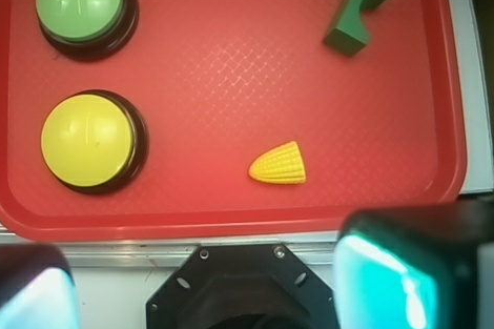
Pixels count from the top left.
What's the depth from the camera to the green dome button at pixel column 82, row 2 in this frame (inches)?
10.7 in
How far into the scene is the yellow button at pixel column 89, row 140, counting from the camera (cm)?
25.7 cm
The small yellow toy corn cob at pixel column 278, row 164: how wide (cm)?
3.0 cm
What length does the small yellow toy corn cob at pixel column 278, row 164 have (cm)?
4.5 cm
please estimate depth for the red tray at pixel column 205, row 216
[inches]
11.4 in
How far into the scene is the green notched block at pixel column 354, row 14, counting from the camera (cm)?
28.0 cm
